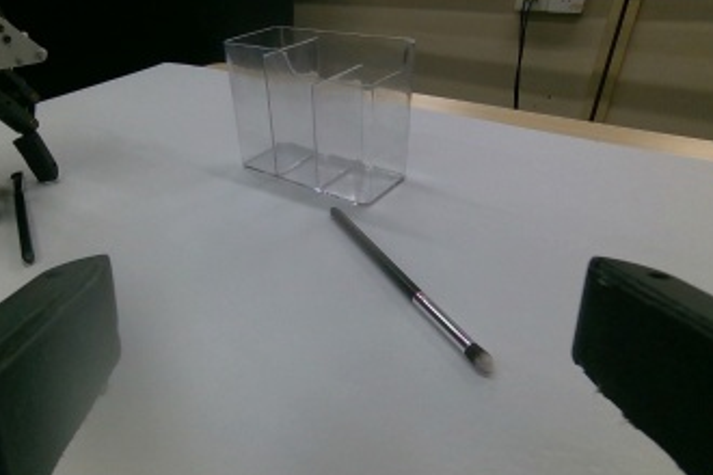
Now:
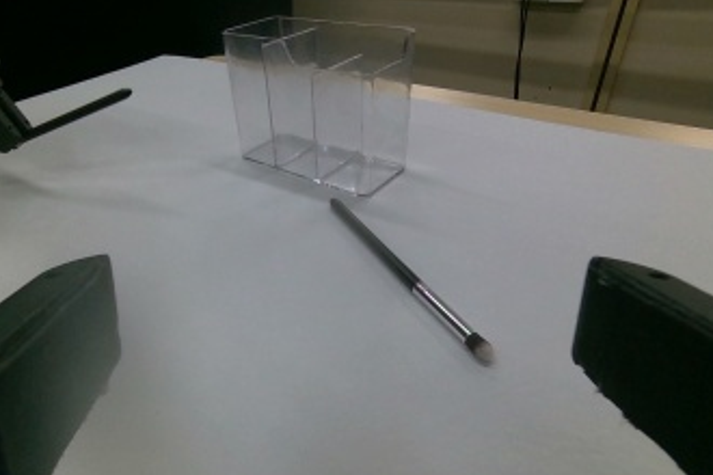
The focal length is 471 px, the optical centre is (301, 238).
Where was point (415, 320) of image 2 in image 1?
[415, 330]
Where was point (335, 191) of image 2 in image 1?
[336, 199]
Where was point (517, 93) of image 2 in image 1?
[517, 103]
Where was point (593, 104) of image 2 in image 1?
[592, 114]
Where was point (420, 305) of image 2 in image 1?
[420, 315]
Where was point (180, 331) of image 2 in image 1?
[179, 339]
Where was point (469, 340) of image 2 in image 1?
[469, 350]
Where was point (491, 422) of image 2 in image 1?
[490, 433]
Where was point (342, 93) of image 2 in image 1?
[342, 103]
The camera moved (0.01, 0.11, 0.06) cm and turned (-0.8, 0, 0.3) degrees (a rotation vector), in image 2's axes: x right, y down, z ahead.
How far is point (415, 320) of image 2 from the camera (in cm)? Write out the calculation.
In image 1: (415, 330)
Lens distortion: small
Corrected for the turn = (415, 330) rotated by (0.8, 0, -0.3) degrees = (415, 323)
Parallax in y = 323 - 320 = 3 px, too small to triangulate
Estimated depth: about 22.7 cm
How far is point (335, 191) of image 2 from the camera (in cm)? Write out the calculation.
In image 1: (336, 199)
Lens distortion: small
Corrected for the turn = (336, 199) rotated by (0.8, 0, -0.3) degrees = (336, 192)
Parallax in x = 336 - 335 = 1 px, too small to triangulate
Estimated depth: about 33.7 cm
